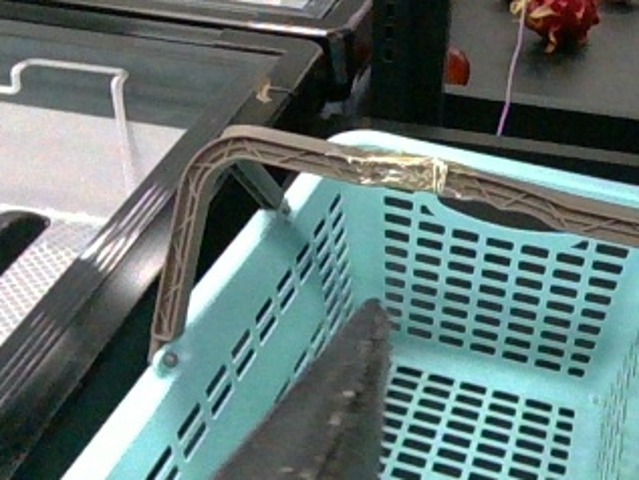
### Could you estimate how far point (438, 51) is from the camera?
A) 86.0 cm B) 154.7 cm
A)

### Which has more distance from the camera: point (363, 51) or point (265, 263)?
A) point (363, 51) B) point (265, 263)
A)

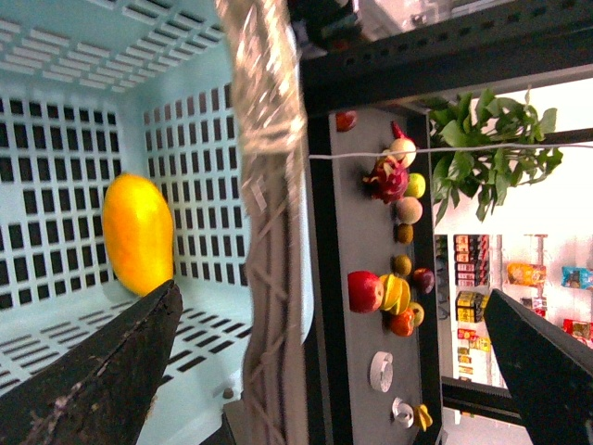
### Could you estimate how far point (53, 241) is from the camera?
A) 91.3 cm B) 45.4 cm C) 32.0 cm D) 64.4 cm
C)

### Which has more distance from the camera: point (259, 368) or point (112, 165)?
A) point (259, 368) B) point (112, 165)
B)

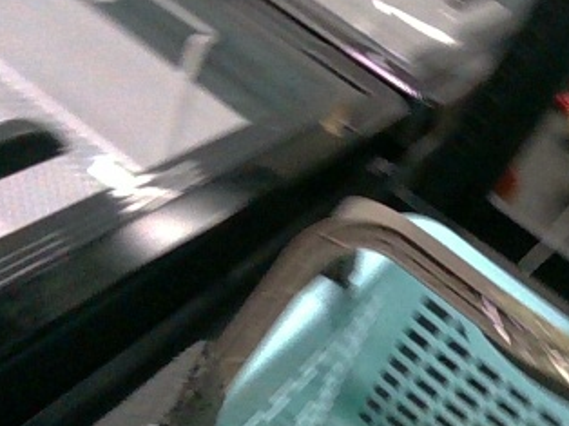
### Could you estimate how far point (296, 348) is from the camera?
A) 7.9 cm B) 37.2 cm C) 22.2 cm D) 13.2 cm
B)

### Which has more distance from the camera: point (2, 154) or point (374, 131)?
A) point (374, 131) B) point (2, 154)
A)

